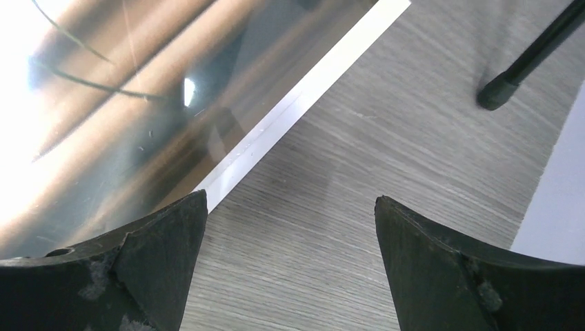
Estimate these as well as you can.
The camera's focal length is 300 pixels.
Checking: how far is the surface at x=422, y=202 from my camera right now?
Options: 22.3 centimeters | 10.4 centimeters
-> 22.3 centimeters
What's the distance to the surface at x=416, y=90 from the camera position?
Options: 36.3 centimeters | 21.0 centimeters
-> 21.0 centimeters
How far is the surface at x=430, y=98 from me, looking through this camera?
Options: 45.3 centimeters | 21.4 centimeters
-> 21.4 centimeters
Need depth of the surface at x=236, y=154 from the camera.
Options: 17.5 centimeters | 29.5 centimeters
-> 17.5 centimeters
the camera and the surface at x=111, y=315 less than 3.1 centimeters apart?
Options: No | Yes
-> No
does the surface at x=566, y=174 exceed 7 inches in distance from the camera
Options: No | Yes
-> Yes
